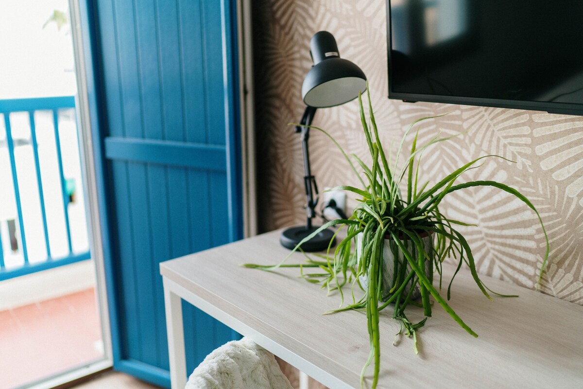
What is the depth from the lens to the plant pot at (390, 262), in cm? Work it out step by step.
Edges: (357, 262), (432, 262)
True size parallel to the image plane ≈ 16.2 cm
Apparent size = 432 − 357 = 75 px
Focal length ≈ 500 px
Distance = focal length × true size ÷ apparent size = 500 × 16.2 ÷ 75 = 108.0 cm
